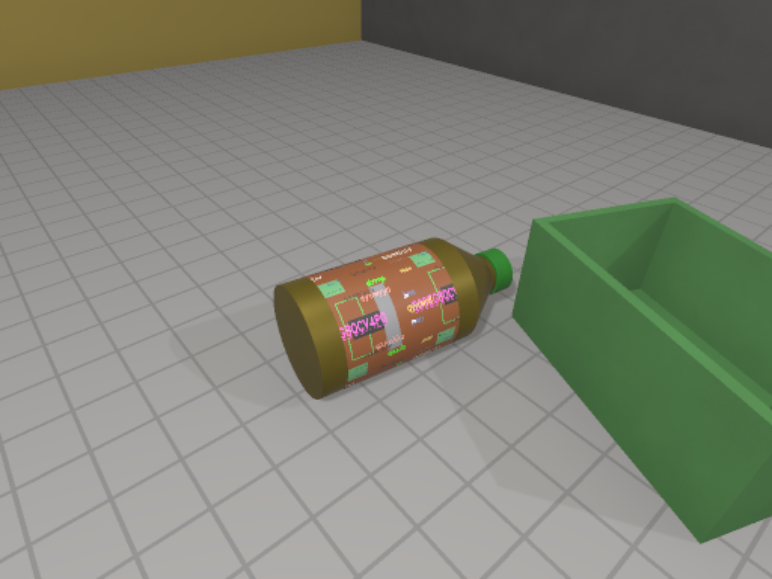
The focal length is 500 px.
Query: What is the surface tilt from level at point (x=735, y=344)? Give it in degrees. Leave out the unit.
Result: 90
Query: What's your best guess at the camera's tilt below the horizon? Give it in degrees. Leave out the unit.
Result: 37
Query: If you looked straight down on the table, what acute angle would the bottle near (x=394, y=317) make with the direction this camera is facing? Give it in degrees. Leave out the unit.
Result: 58
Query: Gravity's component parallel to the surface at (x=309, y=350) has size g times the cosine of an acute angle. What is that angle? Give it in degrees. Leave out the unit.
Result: 1
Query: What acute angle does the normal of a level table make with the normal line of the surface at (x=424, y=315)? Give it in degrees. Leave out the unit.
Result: 65
